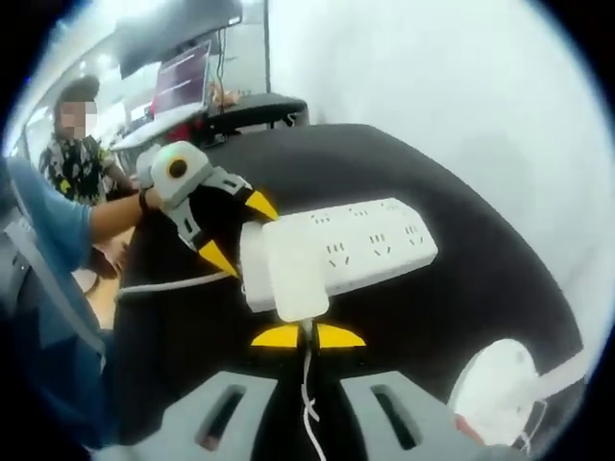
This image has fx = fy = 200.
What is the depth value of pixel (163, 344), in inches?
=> Around 5.5 inches.
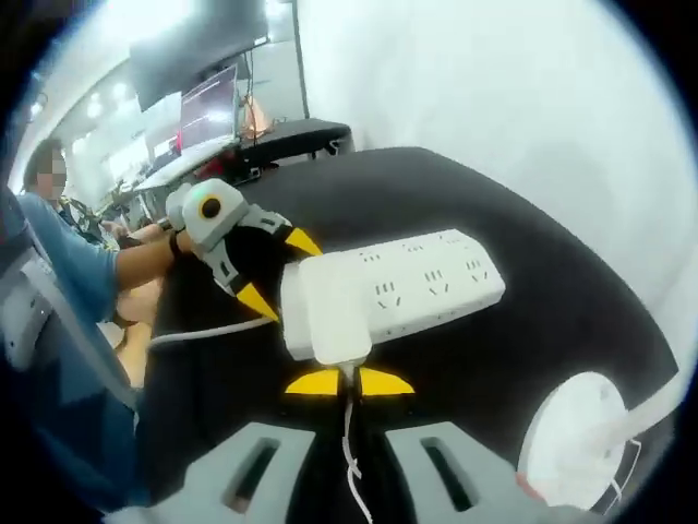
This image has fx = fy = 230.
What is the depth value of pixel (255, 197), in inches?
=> Around 17.9 inches.
